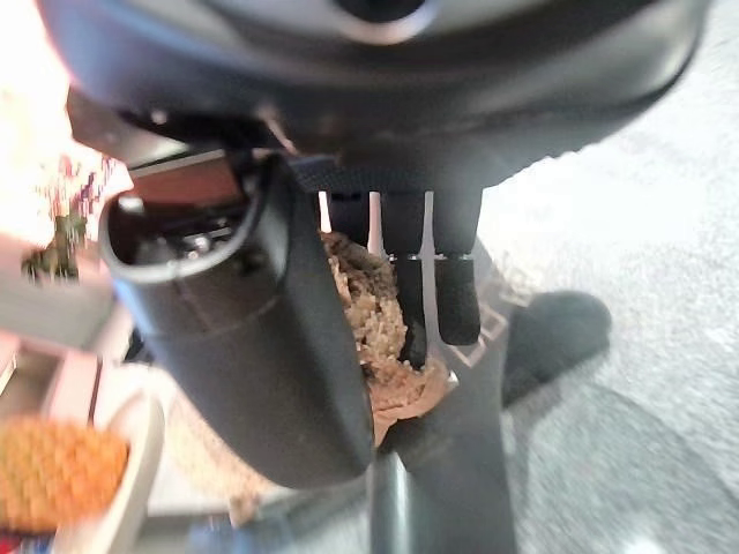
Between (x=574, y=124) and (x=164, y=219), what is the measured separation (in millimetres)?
70

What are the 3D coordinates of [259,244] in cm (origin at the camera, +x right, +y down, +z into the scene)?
(-1.7, -0.7, 5.6)

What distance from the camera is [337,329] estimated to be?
8.0 centimetres

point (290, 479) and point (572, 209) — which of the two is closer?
point (290, 479)

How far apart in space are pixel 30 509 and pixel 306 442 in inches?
14.82

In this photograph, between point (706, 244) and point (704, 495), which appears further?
point (706, 244)

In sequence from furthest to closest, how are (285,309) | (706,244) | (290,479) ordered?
1. (706,244)
2. (290,479)
3. (285,309)

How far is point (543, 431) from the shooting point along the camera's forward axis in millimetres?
406

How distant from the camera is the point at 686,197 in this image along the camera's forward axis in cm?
41.3

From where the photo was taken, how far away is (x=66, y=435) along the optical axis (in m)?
0.336

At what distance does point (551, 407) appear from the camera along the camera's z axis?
0.409 meters

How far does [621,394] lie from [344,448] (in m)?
0.398

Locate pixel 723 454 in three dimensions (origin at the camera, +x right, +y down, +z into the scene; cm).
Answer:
(31.7, 14.8, 30.2)

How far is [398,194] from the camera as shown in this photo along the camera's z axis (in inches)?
4.38

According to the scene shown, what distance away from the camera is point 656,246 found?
409mm

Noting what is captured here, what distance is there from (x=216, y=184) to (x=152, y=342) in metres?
0.031

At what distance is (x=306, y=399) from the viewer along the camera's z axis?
0.076 metres

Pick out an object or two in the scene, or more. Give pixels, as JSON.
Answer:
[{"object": "brown fabric", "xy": [377, 324]}]
